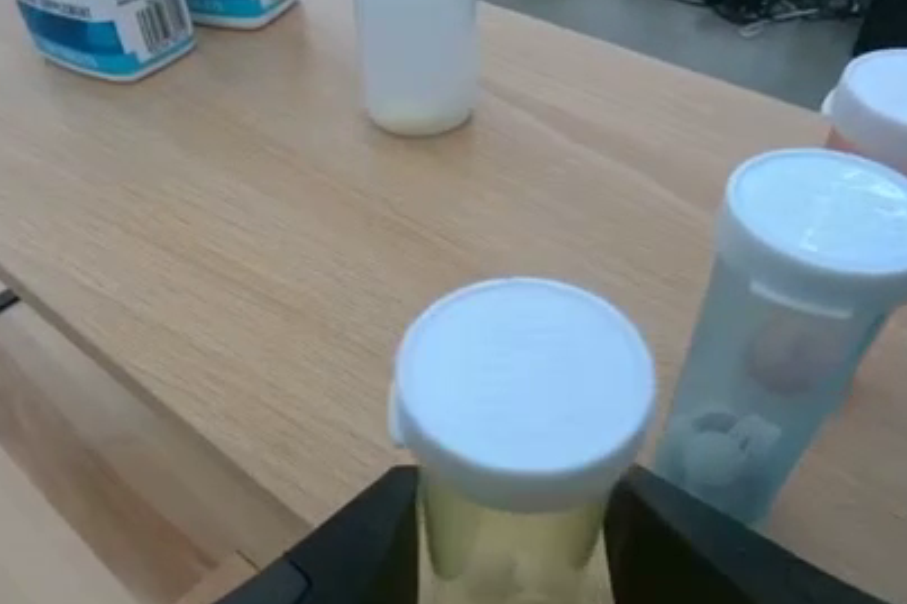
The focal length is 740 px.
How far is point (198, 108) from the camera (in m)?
0.226
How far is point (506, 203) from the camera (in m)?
0.194
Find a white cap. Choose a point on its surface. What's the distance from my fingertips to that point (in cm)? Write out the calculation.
Where the fingertips would meet: at (517, 499), depth ≈ 10.9 cm
White cap: at (526, 387), depth ≈ 8.6 cm
Ahead = object depth − fingertip depth = 8.6 − 10.9 = -2.3 cm
Right of the fingertips ≈ -0.1 cm
Down from the fingertips ≈ -1.7 cm
Total distance = √(ahead² + right² + down²) = √((-2.3)² + (-0.1)² + (-1.7)²) = 2.9 cm
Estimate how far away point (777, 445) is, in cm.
11.6
